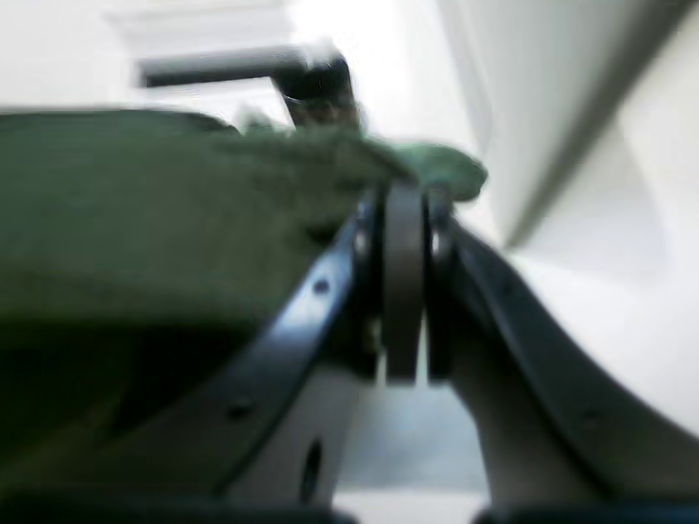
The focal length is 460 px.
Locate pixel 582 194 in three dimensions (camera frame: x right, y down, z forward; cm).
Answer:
(27.9, -8.1, 50.9)

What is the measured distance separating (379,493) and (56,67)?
672 mm

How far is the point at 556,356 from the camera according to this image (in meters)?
0.063

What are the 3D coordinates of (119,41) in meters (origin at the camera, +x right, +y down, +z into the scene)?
(-0.311, -0.304, 0.664)

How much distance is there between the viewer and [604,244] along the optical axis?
0.484 m

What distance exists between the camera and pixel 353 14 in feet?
2.086

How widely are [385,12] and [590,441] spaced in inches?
27.23

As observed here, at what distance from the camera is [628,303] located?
45.9cm

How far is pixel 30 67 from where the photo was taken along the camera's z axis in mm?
664

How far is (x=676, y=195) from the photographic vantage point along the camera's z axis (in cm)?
49.4

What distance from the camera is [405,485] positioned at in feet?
1.401

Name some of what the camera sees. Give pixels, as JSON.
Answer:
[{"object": "t-shirt", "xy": [89, 217]}]

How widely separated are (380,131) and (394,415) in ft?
1.091

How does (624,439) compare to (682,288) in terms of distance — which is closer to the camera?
(624,439)

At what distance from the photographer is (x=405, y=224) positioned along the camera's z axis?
9.6 centimetres

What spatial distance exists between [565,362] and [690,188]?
1.922 feet

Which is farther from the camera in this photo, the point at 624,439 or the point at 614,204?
the point at 614,204

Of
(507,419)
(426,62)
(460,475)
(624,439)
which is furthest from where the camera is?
(426,62)
